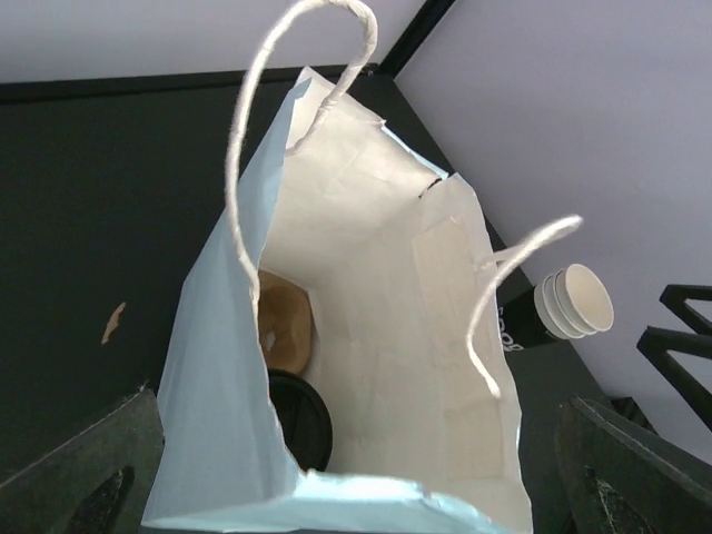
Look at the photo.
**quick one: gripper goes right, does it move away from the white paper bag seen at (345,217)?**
yes

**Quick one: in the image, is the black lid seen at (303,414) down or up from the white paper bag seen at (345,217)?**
down

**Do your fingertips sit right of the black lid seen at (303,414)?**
yes

